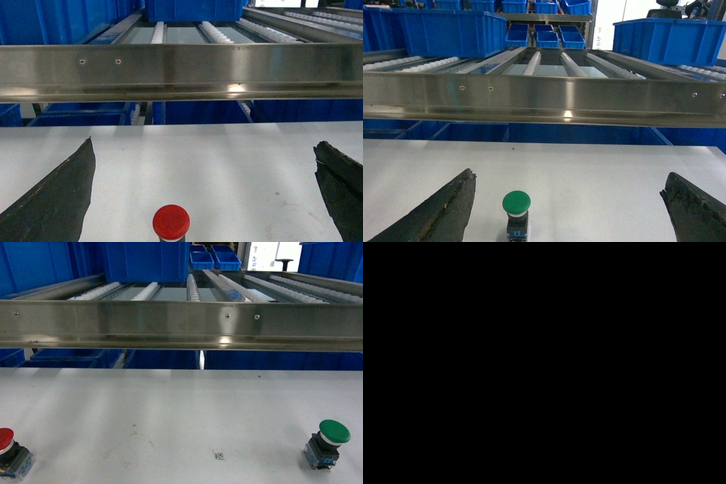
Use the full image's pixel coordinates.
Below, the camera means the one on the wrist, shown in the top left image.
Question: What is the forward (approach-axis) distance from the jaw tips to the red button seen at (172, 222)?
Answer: 9 cm along the approach axis.

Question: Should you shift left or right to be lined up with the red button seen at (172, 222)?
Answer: It's left for the red button seen at (172, 222).

